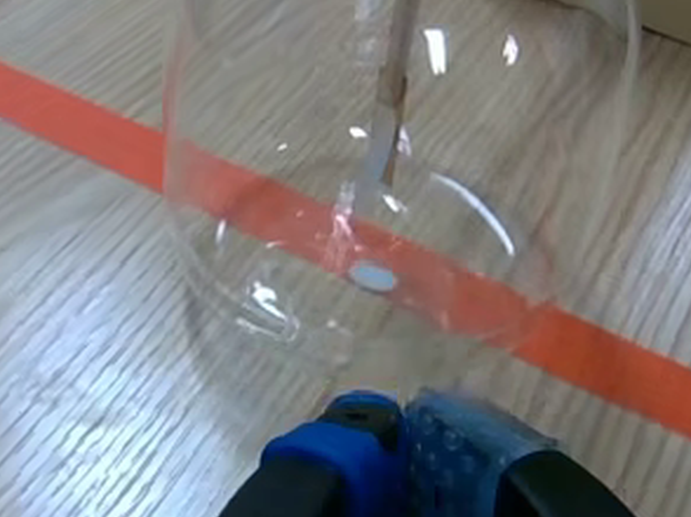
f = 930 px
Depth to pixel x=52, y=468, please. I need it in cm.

about 18.3cm

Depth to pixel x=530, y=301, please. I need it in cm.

about 22.6cm

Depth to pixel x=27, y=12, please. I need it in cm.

about 29.3cm

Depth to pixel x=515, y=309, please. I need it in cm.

about 22.4cm

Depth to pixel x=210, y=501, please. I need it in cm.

about 18.1cm

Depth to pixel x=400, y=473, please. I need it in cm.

about 13.8cm

